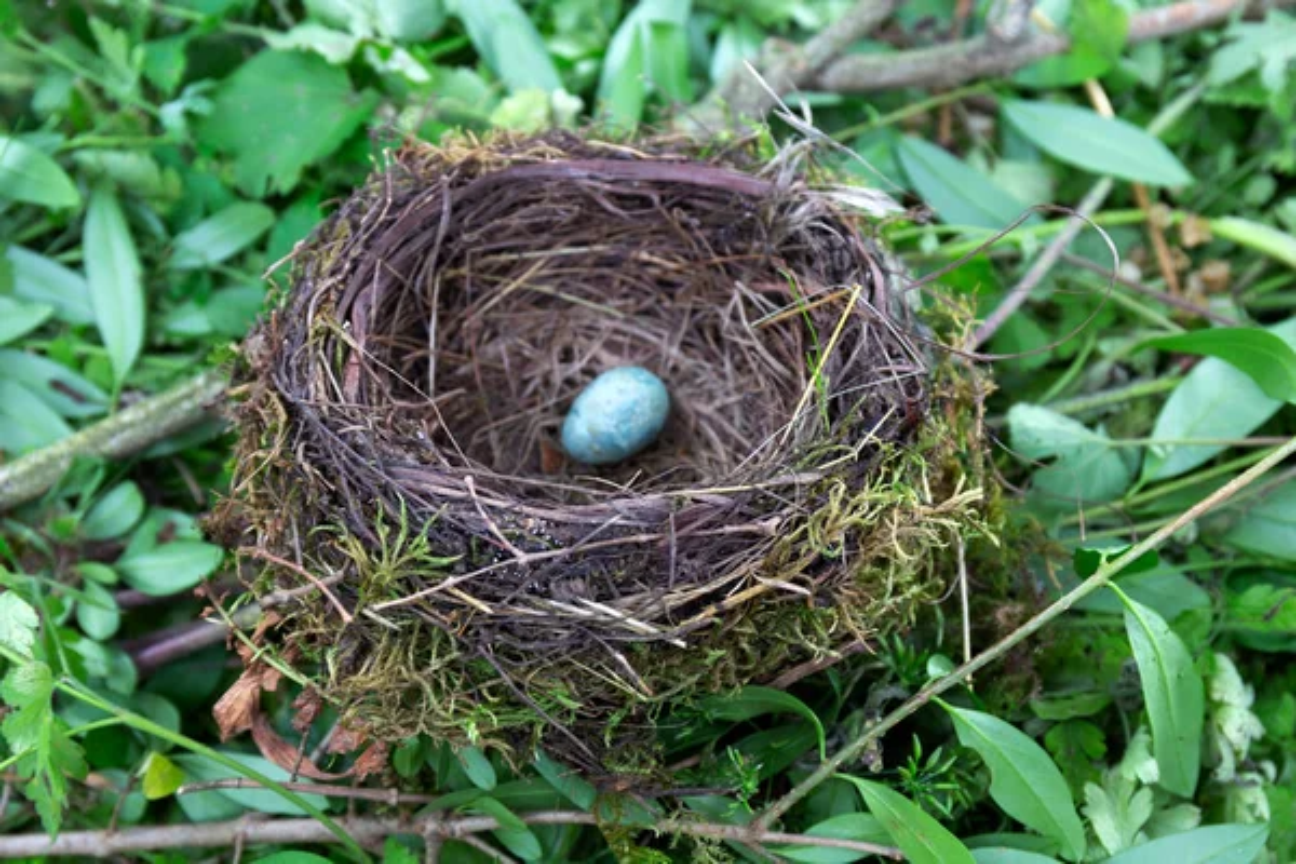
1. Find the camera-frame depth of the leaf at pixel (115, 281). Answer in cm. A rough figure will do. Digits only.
40
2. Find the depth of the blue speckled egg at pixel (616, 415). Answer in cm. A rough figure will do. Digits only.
37
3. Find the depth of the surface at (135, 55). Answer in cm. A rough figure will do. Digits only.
41
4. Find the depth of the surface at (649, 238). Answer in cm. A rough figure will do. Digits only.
39
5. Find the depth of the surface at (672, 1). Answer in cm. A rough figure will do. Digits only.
44
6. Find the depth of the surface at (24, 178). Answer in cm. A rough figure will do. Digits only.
39
